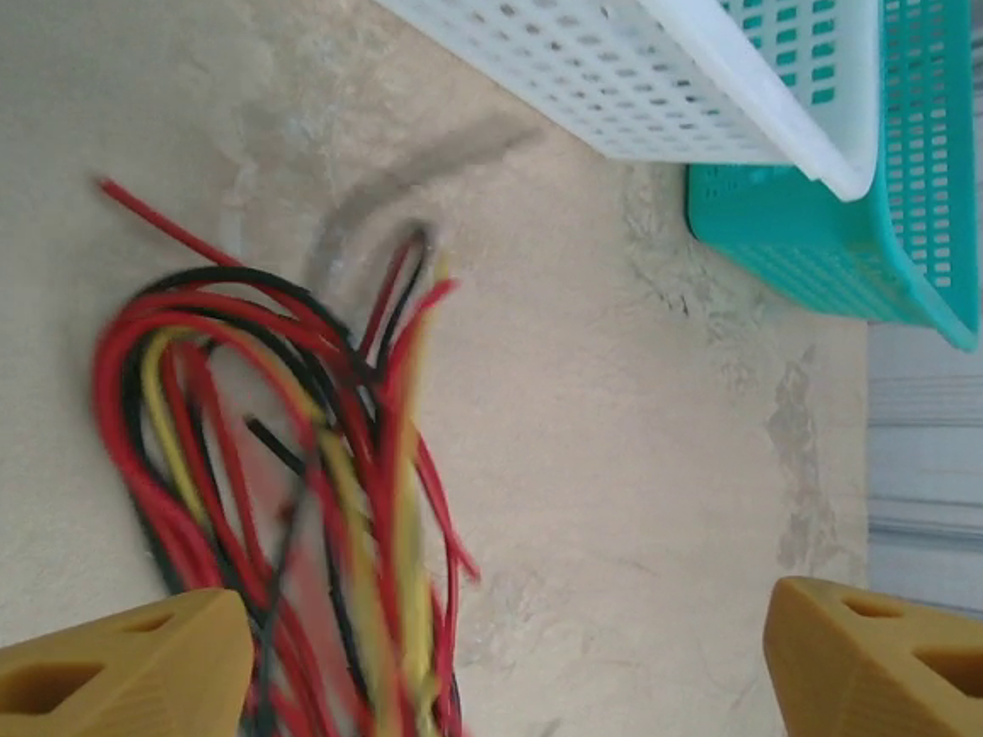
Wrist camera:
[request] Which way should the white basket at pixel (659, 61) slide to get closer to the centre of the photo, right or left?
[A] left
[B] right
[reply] [A] left
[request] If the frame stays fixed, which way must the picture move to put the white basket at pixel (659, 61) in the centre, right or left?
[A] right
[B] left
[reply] [B] left
